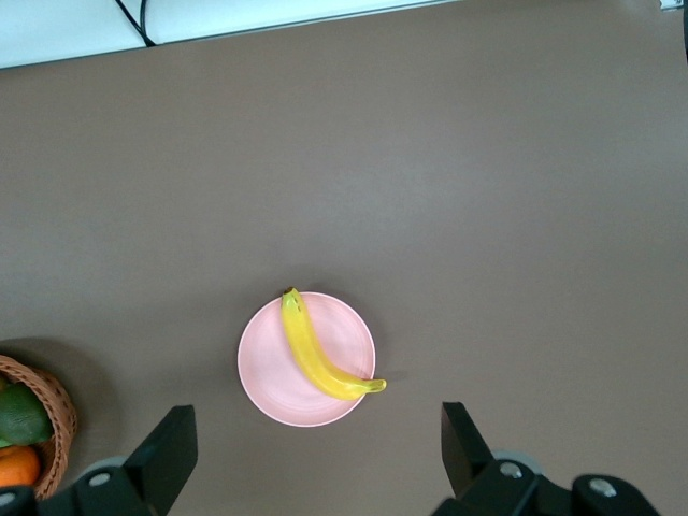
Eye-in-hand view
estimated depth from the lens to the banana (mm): 580
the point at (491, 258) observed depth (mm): 623
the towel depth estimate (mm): no towel in this image
